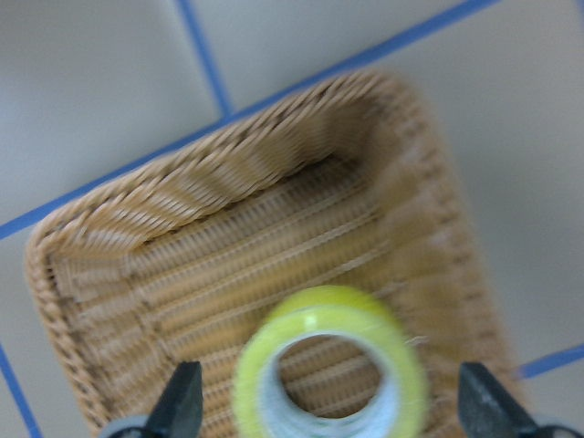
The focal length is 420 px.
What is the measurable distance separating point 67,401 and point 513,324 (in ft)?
1.10

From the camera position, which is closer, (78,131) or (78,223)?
(78,223)

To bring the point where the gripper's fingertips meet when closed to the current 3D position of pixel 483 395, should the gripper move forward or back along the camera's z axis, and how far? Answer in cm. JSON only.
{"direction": "back", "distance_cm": 3.4}

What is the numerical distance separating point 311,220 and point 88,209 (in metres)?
0.14

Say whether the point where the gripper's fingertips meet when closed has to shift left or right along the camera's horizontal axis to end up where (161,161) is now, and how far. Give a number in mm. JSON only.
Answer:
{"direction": "left", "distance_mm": 88}

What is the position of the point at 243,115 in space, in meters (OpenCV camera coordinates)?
(-0.036, -0.074, 0.297)

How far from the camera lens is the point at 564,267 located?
11.19 inches

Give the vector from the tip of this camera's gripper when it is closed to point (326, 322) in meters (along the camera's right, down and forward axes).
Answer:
(0.006, 0.001, 0.084)

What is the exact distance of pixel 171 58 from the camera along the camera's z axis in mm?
298

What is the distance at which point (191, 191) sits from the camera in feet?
0.87

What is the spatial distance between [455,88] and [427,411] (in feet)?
0.71

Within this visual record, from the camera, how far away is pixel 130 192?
0.25 metres

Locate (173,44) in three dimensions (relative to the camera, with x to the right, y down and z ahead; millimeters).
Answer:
(-85, -124, 297)

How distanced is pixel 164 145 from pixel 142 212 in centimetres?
6.0

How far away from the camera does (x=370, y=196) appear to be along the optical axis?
28.9 centimetres

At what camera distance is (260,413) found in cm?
25.9

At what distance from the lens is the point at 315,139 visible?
261 millimetres

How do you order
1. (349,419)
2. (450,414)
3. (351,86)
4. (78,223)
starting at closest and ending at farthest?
(351,86), (78,223), (450,414), (349,419)

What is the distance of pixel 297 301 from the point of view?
274 millimetres

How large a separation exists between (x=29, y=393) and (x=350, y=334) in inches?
10.36

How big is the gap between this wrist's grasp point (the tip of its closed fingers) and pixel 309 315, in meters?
0.09

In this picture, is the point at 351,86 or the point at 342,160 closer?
the point at 351,86

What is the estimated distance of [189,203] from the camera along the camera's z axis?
279 mm

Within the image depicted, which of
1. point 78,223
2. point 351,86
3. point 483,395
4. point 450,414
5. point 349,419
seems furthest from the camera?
point 349,419

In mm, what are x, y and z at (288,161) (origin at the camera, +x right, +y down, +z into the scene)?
(-4, -38, 276)

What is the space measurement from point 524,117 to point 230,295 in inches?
9.19

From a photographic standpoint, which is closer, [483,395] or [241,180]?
[483,395]
